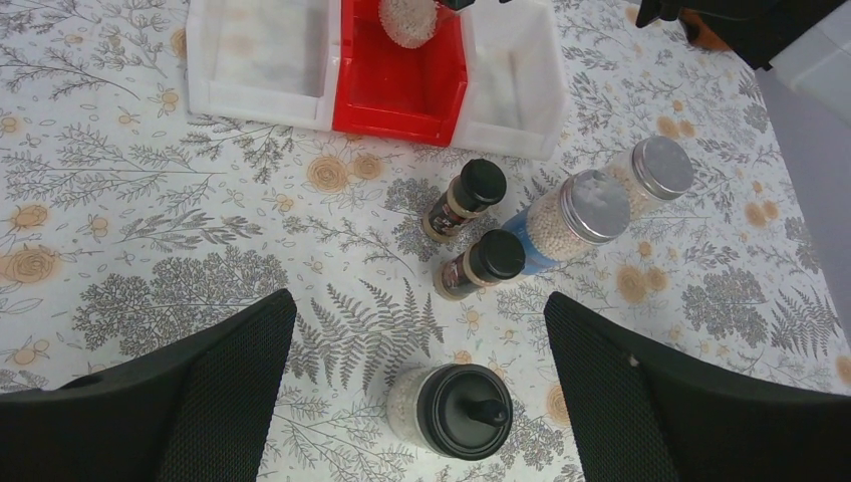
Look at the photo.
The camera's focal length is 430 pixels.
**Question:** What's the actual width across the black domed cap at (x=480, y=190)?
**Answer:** About 39 millimetres.

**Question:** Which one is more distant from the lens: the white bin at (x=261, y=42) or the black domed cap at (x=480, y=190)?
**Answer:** The white bin.

